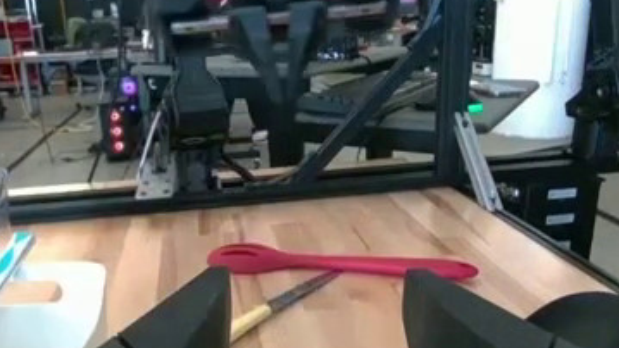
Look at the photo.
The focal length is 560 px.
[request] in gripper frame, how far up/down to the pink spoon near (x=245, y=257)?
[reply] 14.9 cm down
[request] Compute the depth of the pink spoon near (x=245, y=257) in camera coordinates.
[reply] 45.4 cm
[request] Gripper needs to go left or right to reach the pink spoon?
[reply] left
